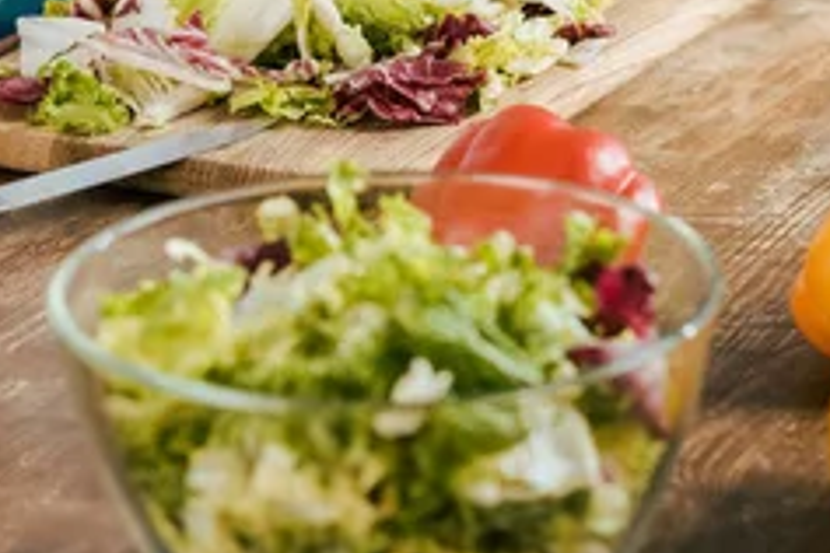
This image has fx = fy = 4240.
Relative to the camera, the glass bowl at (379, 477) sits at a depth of 119.6 centimeters.
